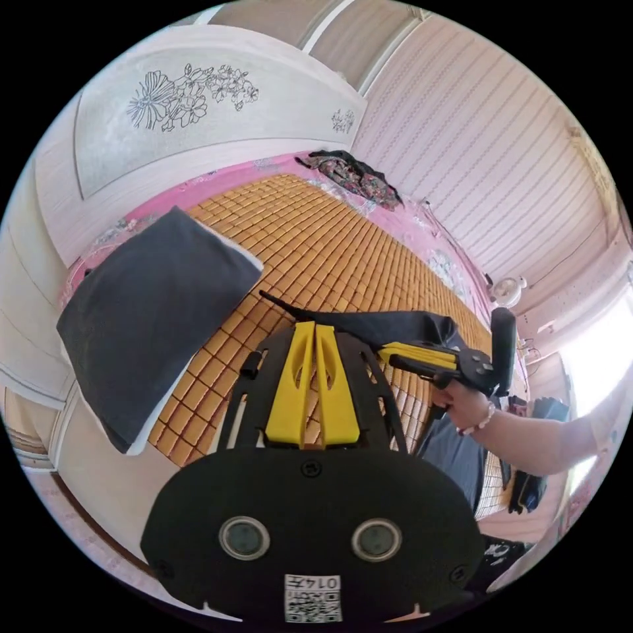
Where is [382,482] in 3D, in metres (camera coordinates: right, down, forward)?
(0.018, 0.047, 0.041)

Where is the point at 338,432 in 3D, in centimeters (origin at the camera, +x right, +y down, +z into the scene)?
(0.7, 4.0, 6.1)

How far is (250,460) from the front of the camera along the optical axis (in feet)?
0.151

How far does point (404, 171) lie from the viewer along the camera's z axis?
1.218 m

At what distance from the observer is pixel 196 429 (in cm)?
18.8

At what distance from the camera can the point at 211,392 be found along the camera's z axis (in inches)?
8.62

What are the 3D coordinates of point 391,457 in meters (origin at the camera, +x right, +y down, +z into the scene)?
(0.023, 0.043, 0.047)

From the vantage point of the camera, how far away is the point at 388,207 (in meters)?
0.799

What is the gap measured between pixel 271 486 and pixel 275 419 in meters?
0.027

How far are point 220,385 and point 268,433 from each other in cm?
21.1

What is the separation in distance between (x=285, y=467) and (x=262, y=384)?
0.039m

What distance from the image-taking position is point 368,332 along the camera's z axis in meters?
0.368

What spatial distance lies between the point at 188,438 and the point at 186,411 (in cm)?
3.8

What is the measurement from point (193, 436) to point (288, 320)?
0.231 m

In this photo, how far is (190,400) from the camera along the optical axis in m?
0.201

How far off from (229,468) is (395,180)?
196.9cm

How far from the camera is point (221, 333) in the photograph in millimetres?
261

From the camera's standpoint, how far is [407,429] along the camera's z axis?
12.08 inches
